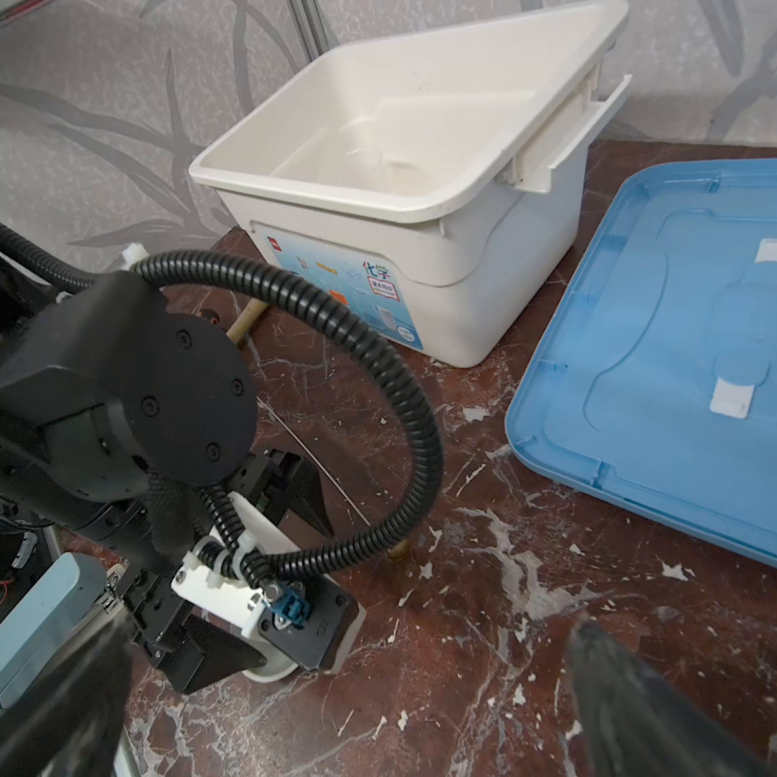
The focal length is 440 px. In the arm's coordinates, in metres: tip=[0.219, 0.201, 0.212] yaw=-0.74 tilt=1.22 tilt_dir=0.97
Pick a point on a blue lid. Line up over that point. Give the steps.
Blue lid: at (751, 384)
Where the gripper would land: (475, 740)
Gap right in the picture ≈ 0.214 m
Gap up in the picture ≈ 0.167 m
Picture right, in the arm's axes = (cos(yaw), sin(yaw)) = (cos(-0.74), sin(-0.74)) = (0.738, -0.674)
Picture up, in the arm's axes = (-sin(yaw), cos(yaw)) = (0.674, 0.738)
Move = gap right × picture right + gap up × picture up = 0.214 × (0.738, -0.674) + 0.167 × (0.674, 0.738) = (0.270, -0.021) m
Target = tip + move = (0.219, 0.201) + (0.270, -0.021) = (0.489, 0.180) m
Length of the move = √(0.270² + (-0.021)²) = 0.271 m
Lined up to begin with (within 0.02 m)? 0.271 ≥ 0.02, so no
